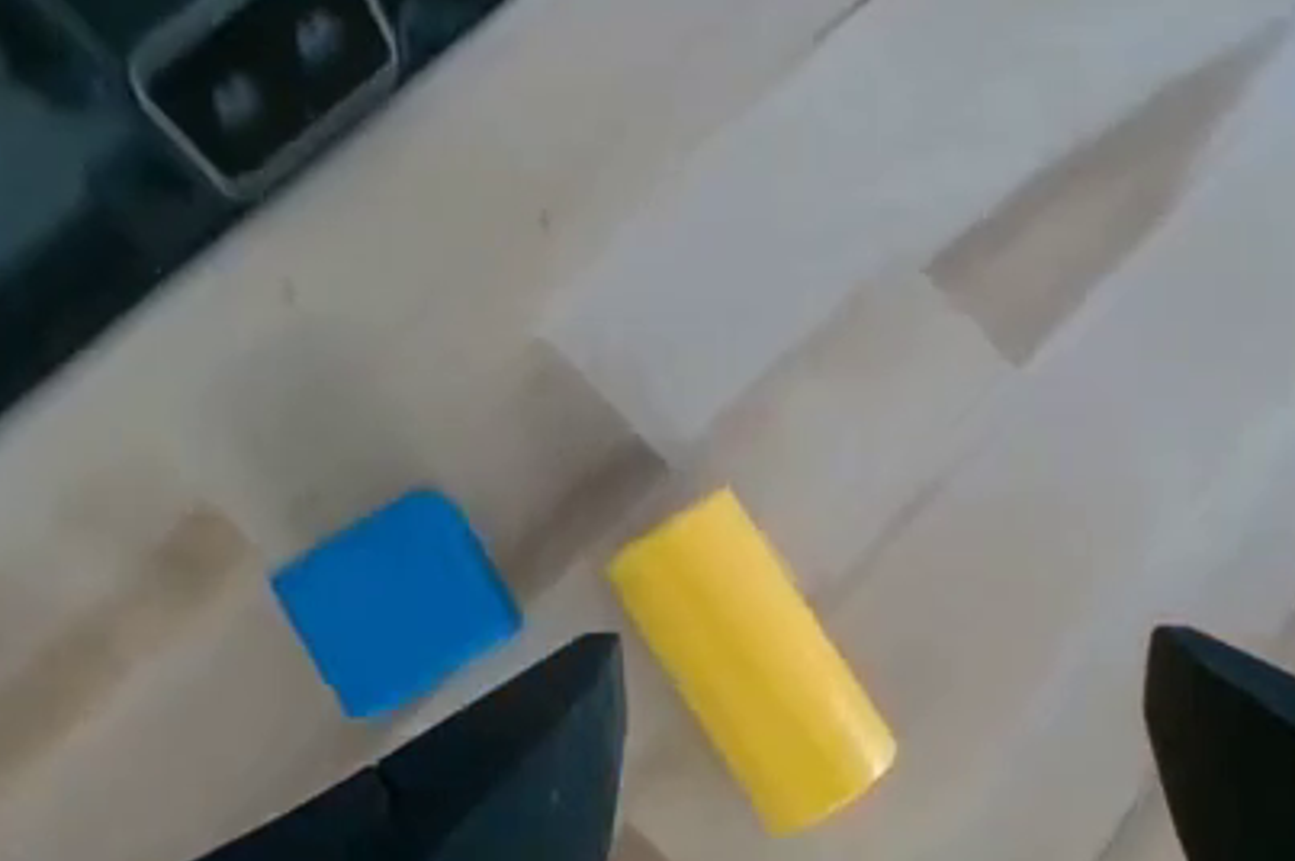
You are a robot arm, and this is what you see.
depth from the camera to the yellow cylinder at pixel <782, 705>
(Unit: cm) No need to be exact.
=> about 19 cm
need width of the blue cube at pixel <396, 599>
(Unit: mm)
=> about 33 mm
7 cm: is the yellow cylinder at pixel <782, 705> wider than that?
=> no
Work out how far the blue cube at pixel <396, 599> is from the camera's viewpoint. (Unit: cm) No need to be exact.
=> about 18 cm
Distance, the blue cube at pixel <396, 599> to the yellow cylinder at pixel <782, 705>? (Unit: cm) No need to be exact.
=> about 7 cm
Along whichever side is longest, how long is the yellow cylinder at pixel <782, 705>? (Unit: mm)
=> about 60 mm
